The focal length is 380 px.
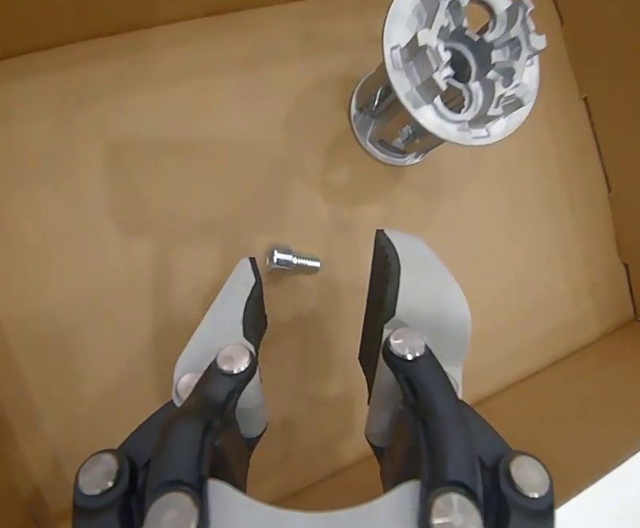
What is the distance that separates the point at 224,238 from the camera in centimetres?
15.2

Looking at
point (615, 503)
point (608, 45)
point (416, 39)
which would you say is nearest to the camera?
point (416, 39)

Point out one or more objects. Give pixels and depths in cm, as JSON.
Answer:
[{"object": "bolt", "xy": [293, 262], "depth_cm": 15.0}]

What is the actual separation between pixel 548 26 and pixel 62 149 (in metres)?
0.232

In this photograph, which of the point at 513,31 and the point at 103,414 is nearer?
the point at 513,31

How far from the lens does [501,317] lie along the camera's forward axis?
18.2cm

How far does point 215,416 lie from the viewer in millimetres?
76

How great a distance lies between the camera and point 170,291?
0.487 ft

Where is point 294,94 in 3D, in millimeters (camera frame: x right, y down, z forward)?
(-12, -70, 155)

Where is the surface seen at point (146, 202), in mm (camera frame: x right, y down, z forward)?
(-67, -23, 146)

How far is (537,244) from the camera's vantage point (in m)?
0.186

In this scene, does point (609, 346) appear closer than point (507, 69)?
No

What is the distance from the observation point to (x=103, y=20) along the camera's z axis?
12.8 cm

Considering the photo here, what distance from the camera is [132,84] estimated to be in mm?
143

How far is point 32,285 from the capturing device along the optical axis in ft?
0.454

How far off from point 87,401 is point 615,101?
10.43 inches

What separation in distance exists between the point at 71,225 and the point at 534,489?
0.158 m

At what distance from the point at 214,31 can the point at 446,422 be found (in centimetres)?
15.9
